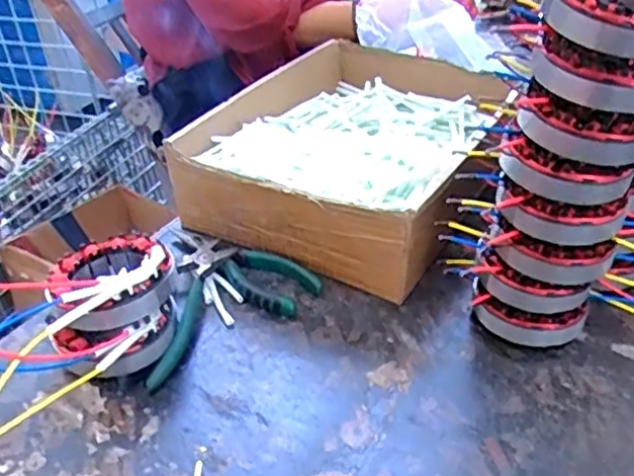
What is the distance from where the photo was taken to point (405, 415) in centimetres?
44.0

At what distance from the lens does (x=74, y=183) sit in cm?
126.9

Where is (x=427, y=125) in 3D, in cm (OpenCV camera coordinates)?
(12.3, -12.5, 71.9)

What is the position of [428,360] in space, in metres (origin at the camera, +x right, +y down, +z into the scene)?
(0.083, 0.091, 0.483)

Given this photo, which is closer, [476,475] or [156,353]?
[476,475]

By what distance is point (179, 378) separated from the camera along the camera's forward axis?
47.7 centimetres

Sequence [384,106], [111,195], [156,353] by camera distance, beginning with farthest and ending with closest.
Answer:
[111,195] → [384,106] → [156,353]

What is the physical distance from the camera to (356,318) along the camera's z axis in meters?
0.52

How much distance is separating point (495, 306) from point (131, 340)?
0.27 metres

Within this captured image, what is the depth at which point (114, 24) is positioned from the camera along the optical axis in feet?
3.99

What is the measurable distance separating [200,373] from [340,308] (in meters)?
0.12

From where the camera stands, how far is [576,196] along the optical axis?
1.364 feet

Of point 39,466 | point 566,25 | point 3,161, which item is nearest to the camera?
point 566,25

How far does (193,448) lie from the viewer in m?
0.43

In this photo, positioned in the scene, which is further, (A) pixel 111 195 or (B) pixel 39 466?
(A) pixel 111 195

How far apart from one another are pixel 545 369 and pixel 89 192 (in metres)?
1.05

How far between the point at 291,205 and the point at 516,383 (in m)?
0.22

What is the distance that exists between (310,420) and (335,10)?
658 millimetres

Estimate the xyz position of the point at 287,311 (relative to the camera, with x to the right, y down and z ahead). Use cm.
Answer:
(-2.3, 5.8, 51.9)

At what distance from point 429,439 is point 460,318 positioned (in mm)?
120

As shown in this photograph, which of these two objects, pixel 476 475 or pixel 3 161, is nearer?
pixel 476 475

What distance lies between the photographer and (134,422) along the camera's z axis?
443 mm

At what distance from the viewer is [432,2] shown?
0.74 meters
